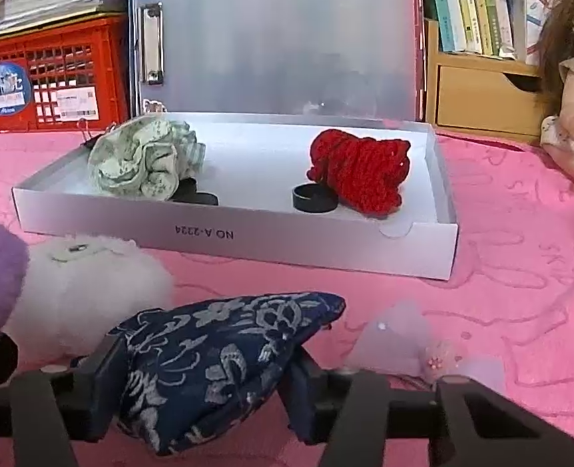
the white tray at pixel (x=239, y=237)-the surface at (x=511, y=189) closer to camera: the white tray at pixel (x=239, y=237)
the surface at (x=416, y=265)-the surface at (x=80, y=264) closer to camera: the surface at (x=80, y=264)
the surface at (x=349, y=195)-the surface at (x=213, y=137) closer to camera: the surface at (x=349, y=195)
